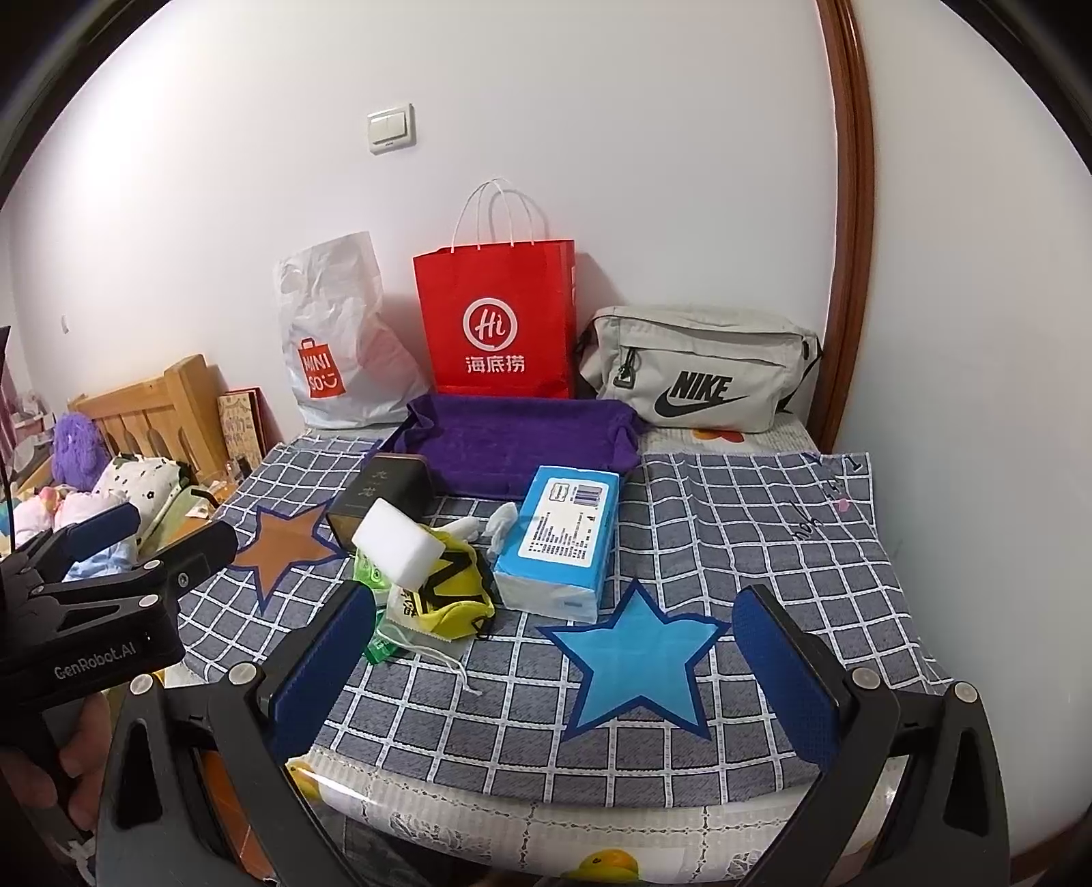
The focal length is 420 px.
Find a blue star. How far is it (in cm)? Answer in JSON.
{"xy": [639, 657], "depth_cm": 32.1}
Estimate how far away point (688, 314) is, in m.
0.60
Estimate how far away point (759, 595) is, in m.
0.10
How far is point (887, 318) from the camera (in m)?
0.49
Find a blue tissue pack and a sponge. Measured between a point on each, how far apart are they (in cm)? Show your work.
Blue tissue pack: pixel (551, 565), depth ≈ 34.7 cm
Sponge: pixel (403, 549), depth ≈ 31.6 cm
Gap across the image ≈ 11.9 cm
Depth gap = 34.7 - 31.6 = 3.1 cm
Distance = √(gap across the image² + depth gap²) = √(11.9² + 3.1²) = 12.3 cm
